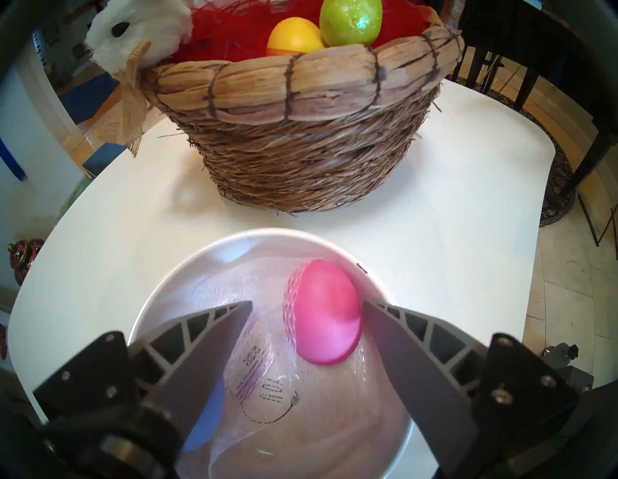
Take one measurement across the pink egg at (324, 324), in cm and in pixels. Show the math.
Actual span ≈ 5.5 cm
Opposite edges: (313, 259), (332, 364)
Span in the image = sqrt((332 - 313)^2 + (364 - 259)^2) = 107 px
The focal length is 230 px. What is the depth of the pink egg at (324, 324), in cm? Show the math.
Depth = focal length * actual span / span in the image = 230 * 5.5 / 107 = 11.8 cm
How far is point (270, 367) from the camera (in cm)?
13.0
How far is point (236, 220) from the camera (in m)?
0.20
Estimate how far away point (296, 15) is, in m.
0.19
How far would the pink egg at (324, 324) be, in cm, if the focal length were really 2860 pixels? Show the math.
Depth = focal length * actual span / span in the image = 2860 * 5.5 / 107 = 147.0 cm
